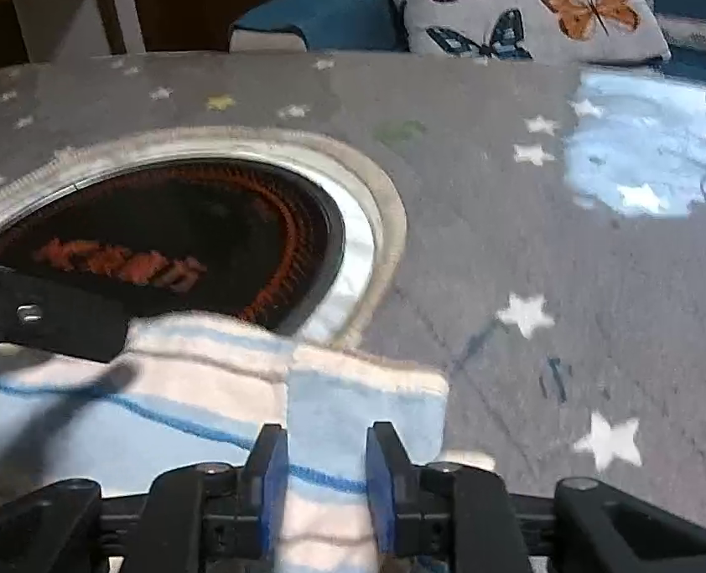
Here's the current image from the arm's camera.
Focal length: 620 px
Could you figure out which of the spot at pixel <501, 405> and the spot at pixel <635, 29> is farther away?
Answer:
spot at pixel <635, 29>
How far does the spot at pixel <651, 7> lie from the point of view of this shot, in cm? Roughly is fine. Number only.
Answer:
138
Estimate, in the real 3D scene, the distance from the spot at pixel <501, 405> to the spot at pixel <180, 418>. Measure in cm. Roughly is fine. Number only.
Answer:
11
